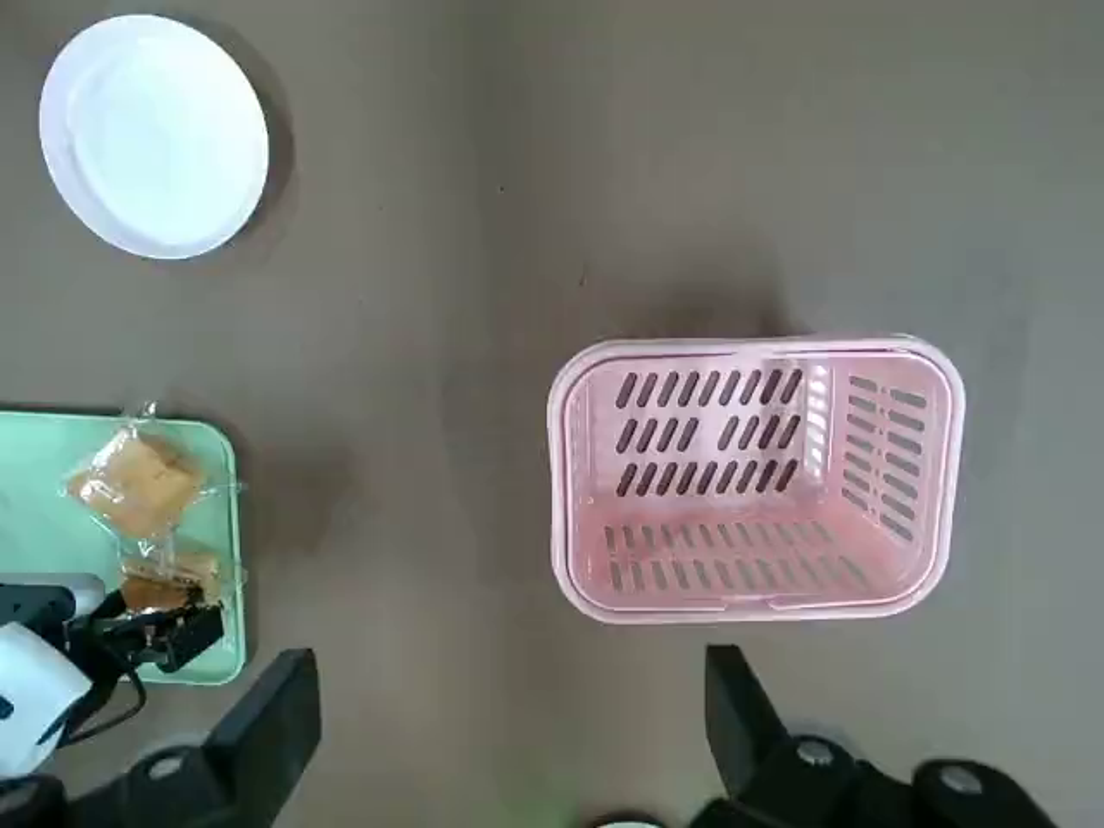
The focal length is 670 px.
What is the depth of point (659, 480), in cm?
60.7
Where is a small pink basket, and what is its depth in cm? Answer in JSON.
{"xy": [752, 478], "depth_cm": 60.7}
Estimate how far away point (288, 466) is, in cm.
61.3
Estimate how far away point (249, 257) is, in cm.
57.1
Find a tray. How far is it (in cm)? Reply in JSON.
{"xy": [47, 533], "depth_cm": 62.8}
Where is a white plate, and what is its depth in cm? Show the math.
Location: (150, 119)
Opposite edges: (40, 137), (266, 137)
Span in the image = 266 - 40 = 226 px
Physical span: about 18.4 cm
Depth = focal length * physical span / span in the image = 670 * 18.4 / 226 = 54.5 cm
